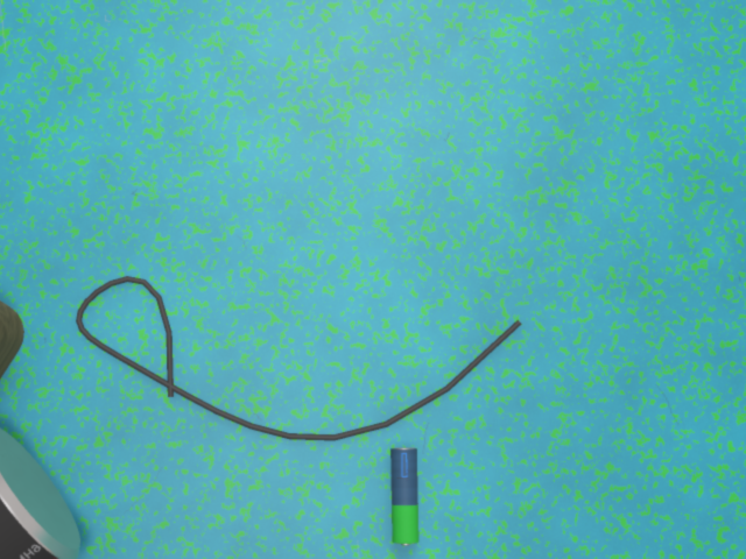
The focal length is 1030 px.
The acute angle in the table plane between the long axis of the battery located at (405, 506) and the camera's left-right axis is 89°.
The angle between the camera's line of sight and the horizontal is 81°.
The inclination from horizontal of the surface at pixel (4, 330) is 90°.
